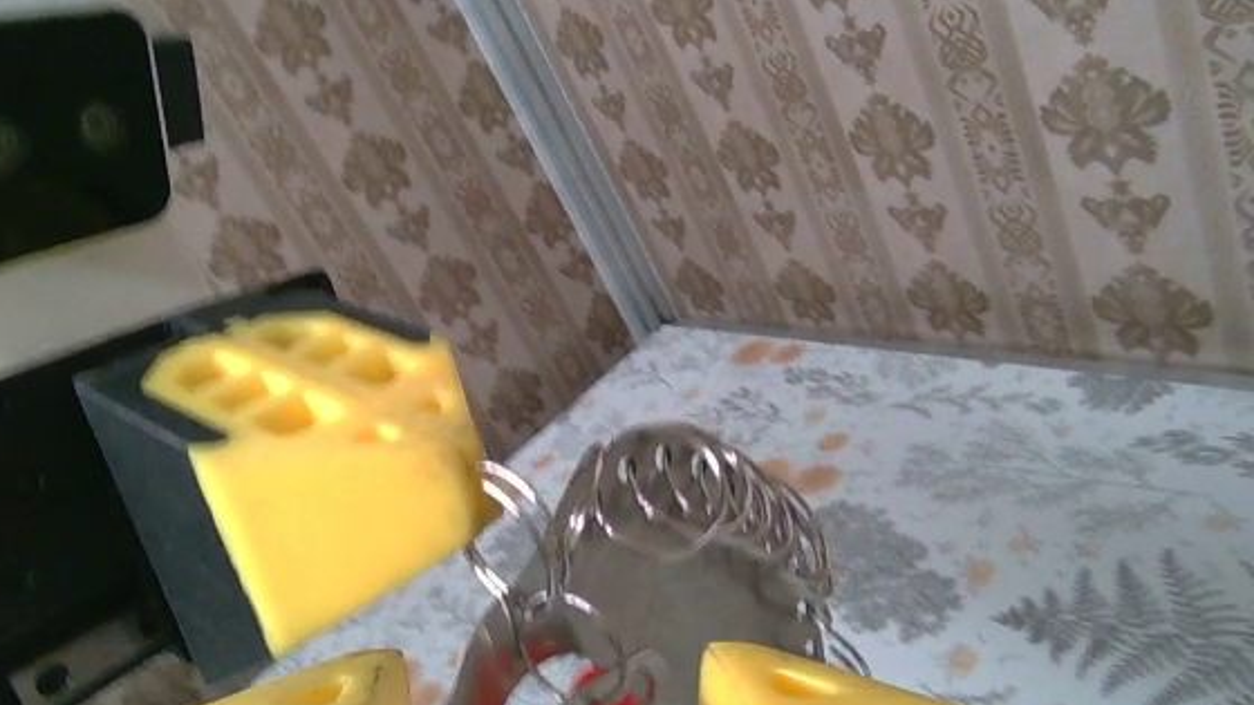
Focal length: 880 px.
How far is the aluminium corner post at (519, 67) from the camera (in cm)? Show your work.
True size ≈ 5.4 cm
Edge pixels: (496, 80), (546, 54)
Size in the image = √((546 − 496)² + (80 − 54)²) = 56 px
Depth = focal length × true size / size in the image = 880 × 5.4 / 56 = 84.9 cm
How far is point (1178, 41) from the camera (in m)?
0.442
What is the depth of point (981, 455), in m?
0.544
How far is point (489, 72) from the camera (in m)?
0.860
